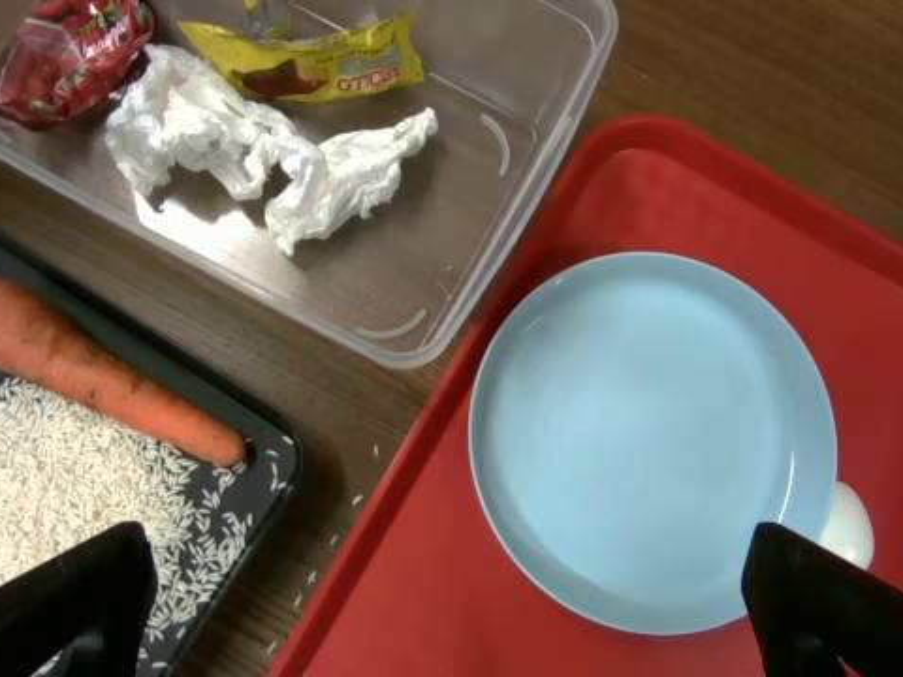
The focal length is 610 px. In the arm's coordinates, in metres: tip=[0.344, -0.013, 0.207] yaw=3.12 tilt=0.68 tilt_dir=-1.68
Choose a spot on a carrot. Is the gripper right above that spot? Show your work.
Carrot: pixel (8, 328)
Spot straight below the gripper: (418, 501)
Gap right in the image ≈ -0.189 m
Gap up in the image ≈ 0.075 m
Image right, in the arm's axes = (cos(yaw), sin(yaw)) = (cos(3.12), sin(3.12)) = (-1.000, 0.022)
Image up, in the arm's axes = (-sin(yaw), cos(yaw)) = (-0.022, -1.000)
Move = gap right × image right + gap up × image up = -0.189 × (-1.000, 0.022) + 0.075 × (-0.022, -1.000) = (0.187, -0.079) m
Goal = tip + move = (0.344, -0.013) + (0.187, -0.079) = (0.531, -0.092) m
Distance to move = √(0.187² + (-0.079)²) = 0.203 m
Lined up (within 0.02 m)? 0.203 ≥ 0.02, so no
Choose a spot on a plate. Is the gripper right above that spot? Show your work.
Plate: pixel (655, 440)
Spot straight below the gripper: (418, 501)
Gap right in the image ≈ 0.122 m
Gap up in the image ≈ 0.032 m
Image right, in the arm's axes = (cos(yaw), sin(yaw)) = (cos(3.12), sin(3.12)) = (-1.000, 0.022)
Image up, in the arm's axes = (-sin(yaw), cos(yaw)) = (-0.022, -1.000)
Move = gap right × image right + gap up × image up = 0.122 × (-1.000, 0.022) + 0.032 × (-0.022, -1.000) = (-0.123, -0.029) m
Goal = tip + move = (0.344, -0.013) + (-0.123, -0.029) = (0.221, -0.042) m
Distance to move = √((-0.123)² + (-0.029)²) = 0.126 m
Lined up (within 0.02 m)? 0.126 ≥ 0.02, so no
